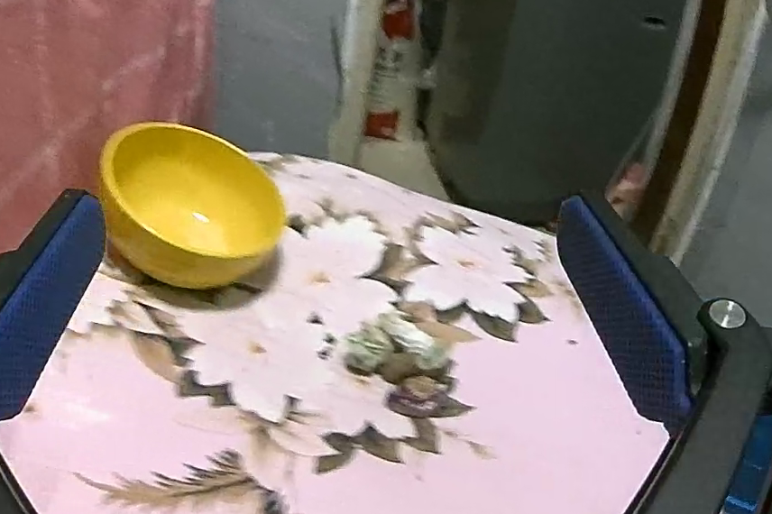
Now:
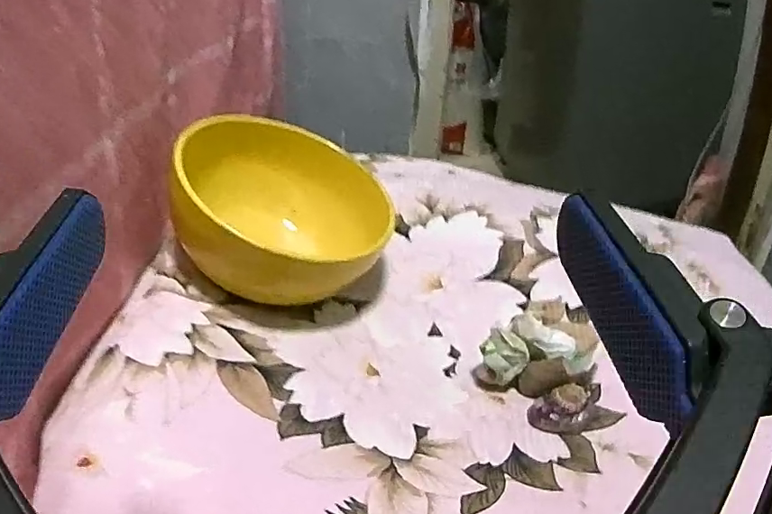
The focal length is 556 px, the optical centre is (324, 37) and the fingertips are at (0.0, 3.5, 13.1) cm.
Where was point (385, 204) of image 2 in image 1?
[281, 208]
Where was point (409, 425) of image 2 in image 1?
[283, 395]
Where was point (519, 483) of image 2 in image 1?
[367, 453]
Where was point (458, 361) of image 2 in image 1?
[332, 346]
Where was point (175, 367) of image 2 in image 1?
[98, 335]
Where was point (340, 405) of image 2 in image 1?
[228, 374]
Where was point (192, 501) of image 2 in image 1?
[106, 441]
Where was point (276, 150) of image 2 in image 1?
[193, 152]
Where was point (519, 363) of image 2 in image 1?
[381, 354]
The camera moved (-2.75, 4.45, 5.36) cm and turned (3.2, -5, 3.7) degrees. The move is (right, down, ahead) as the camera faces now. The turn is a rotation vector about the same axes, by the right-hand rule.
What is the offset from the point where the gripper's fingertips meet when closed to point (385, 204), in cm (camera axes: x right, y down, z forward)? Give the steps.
Same point in image 1: (281, 208)
Lens distortion: too large to triangulate
Estimated depth: about 33.8 cm
Right of the camera: about 3.8 cm
Down from the camera: about 10.5 cm
Offset = (right, down, depth) - fingertips = (3.8, 10.5, 33.8) - (0.0, 3.5, 13.1) = (3.8, 7.0, 20.7) cm
If I closed now, would that point be between the fingertips? no
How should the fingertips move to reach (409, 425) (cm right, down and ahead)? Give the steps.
Same point in image 1: (283, 395)
Lens distortion: too large to triangulate
Estimated depth: about 22.0 cm
Right of the camera: about 4.1 cm
Down from the camera: about 18.9 cm
Offset = (right, down, depth) - fingertips = (4.1, 18.9, 22.0) - (0.0, 3.5, 13.1) = (4.1, 15.4, 8.9) cm
If I closed now, would that point be between the fingertips? no
